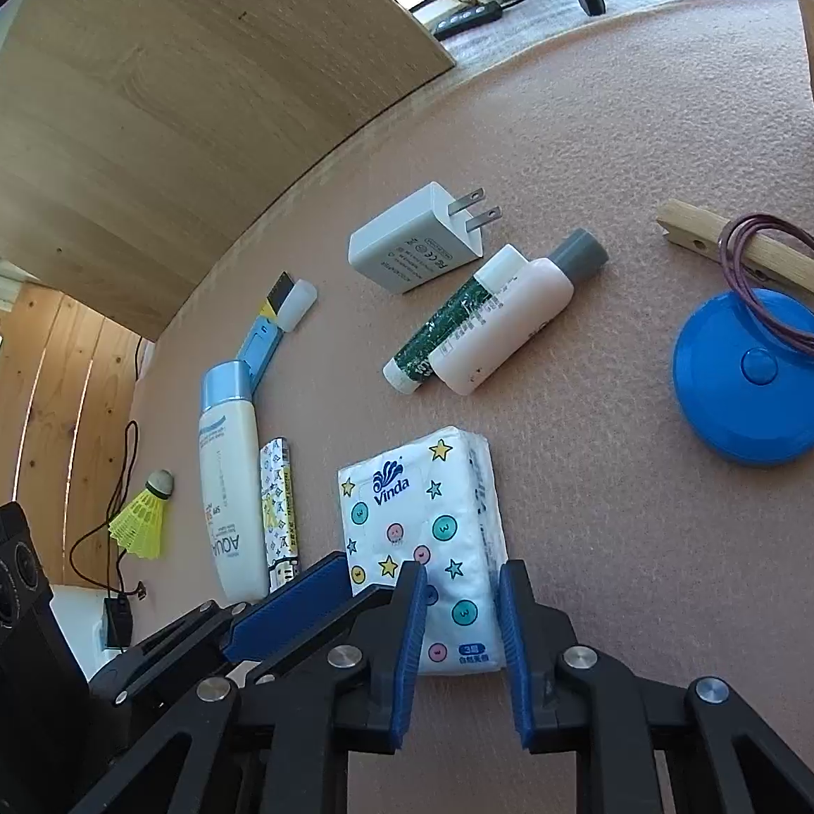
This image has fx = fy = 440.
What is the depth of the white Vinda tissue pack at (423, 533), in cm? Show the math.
Actual size ≈ 7.3 cm
Edge pixels: (408, 443), (447, 675)
Apparent size = √((447 − 408)² + (675 − 443)²) = 235 px
Depth = focal length × actual size / apparent size = 440 × 7.3 / 235 = 13.7 cm
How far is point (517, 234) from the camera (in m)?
0.159
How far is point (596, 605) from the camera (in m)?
0.121
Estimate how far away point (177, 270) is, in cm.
39.5
